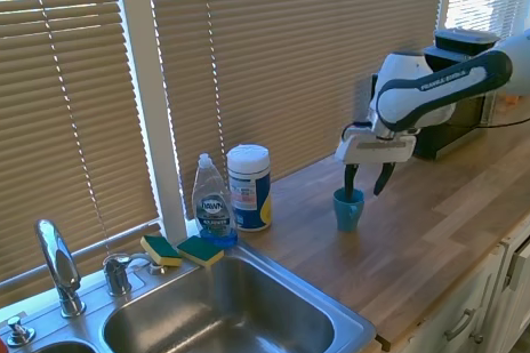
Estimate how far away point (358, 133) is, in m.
1.007
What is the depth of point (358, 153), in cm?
103.4
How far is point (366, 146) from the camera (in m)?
1.037
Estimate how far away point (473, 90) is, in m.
0.767
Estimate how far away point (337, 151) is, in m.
1.040
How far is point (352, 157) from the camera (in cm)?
103.3
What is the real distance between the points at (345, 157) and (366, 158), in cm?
5.7
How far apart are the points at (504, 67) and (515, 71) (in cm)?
2.0
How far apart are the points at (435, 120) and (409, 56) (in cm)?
14.2
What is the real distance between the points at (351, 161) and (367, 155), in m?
0.041
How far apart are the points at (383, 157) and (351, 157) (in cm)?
9.0
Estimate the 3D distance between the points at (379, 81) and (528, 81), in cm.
31.2
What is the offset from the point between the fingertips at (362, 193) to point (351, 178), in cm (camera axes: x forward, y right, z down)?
-5.8, -3.6, -3.4
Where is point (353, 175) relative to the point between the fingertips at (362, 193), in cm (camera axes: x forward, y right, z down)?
-6.1, -3.1, -4.2
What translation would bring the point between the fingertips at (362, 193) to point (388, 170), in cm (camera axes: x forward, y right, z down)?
-2.1, 6.0, -5.5
